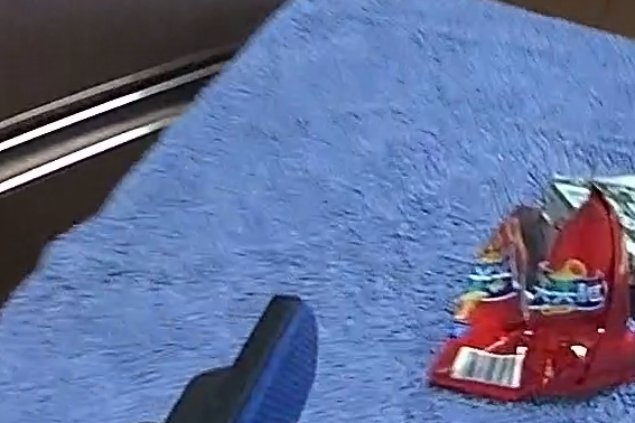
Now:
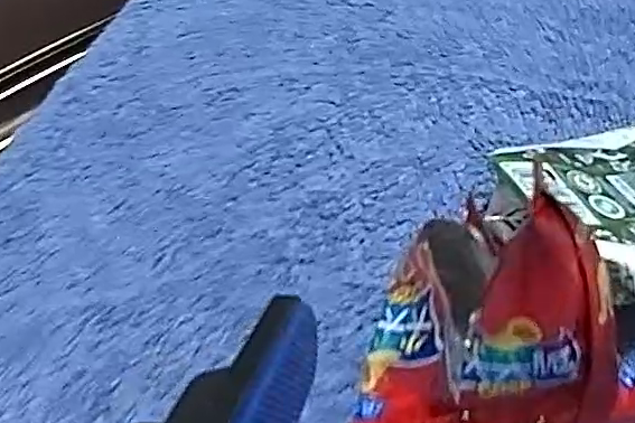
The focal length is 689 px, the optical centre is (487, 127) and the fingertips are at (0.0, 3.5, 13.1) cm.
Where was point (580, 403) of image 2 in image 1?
[602, 331]
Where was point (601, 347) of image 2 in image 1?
[619, 292]
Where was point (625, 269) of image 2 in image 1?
out of view
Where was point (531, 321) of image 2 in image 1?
[581, 263]
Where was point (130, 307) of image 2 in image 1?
[289, 252]
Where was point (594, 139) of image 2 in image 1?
[620, 179]
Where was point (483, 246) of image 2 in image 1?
[550, 225]
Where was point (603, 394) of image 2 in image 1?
[616, 329]
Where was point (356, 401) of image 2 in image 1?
[450, 327]
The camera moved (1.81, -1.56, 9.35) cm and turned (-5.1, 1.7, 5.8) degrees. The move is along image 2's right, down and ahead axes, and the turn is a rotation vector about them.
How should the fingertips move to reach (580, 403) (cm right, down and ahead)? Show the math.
Match in image 1: (602, 331)
Lens distortion: large, but it mostly cancels out here
With the camera's turn undone = (602, 331) rotated by (5.1, -1.7, -5.8) degrees = (595, 254)
Shift in y = 254 - 403 = -149 px
Pixels from centre = 254 - 127 = 127 px
Depth = (focal length · move down - pixels from centre · move ahead) / shift = (689 · (-1.56) - 127 · 9.35) / (-149) = (-1074.84 - 1187.45) / (-149) = -2262.29 / (-149) = 15.2 cm
Right of the camera ≈ 2.2 cm
Down from the camera ≈ 6.5 cm
Offset = (right, down, depth) - fingertips = (2.2, 6.5, 15.2) - (0.0, 3.5, 13.1) = (2.2, 3.0, 2.1) cm
Between the fingers? no
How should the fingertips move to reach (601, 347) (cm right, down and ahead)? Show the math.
Match in image 1: (619, 292)
Lens distortion: small
With the camera's turn undone = (619, 292) rotated by (5.1, -1.7, -5.8) degrees = (609, 215)
Shift in y = 215 - 347 = -132 px
Pixels from centre = 215 - 127 = 88 px
Depth = (focal length · move down - pixels from centre · move ahead) / shift = (689 · (-1.56) - 88 · 9.35) / (-132) = (-1074.84 - 822.8) / (-132) = -1897.64 / (-132) = 14.4 cm
Right of the camera ≈ 2.5 cm
Down from the camera ≈ 4.8 cm
Offset = (right, down, depth) - fingertips = (2.5, 4.8, 14.4) - (0.0, 3.5, 13.1) = (2.5, 1.3, 1.3) cm
Between the fingers? maybe
